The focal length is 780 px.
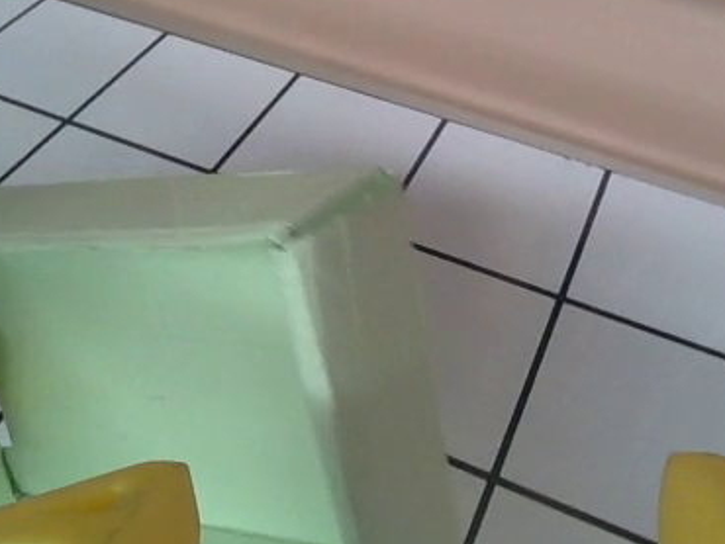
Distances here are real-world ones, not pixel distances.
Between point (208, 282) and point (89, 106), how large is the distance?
32.5 cm

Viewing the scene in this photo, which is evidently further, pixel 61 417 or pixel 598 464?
pixel 598 464

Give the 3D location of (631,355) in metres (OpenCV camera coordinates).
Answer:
(0.125, 0.038, 0.355)

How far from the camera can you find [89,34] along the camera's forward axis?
0.51 m

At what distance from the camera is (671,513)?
90 millimetres

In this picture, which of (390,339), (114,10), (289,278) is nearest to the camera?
(289,278)

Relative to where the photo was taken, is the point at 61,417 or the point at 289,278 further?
the point at 61,417

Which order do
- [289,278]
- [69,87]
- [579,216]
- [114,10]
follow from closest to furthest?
[289,278] < [579,216] < [69,87] < [114,10]

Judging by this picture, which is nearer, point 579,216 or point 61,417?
point 61,417

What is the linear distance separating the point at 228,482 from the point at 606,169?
0.989 ft

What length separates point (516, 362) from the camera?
35.3 cm

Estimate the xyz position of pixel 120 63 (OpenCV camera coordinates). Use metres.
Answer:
(-0.153, -0.132, 0.490)

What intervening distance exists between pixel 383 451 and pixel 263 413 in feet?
0.18

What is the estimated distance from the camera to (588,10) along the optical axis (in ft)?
1.32

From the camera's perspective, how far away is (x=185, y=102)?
1.532 feet

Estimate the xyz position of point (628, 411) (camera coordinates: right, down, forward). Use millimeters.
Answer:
(116, 61, 338)

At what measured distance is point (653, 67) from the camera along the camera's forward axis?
407mm

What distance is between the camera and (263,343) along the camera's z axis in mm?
185

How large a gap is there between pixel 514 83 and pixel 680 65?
98 millimetres

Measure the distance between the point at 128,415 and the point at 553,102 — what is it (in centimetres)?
32.8

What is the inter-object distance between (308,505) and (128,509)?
0.12 meters

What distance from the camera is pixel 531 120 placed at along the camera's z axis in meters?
0.46

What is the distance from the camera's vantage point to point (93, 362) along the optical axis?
0.21 metres
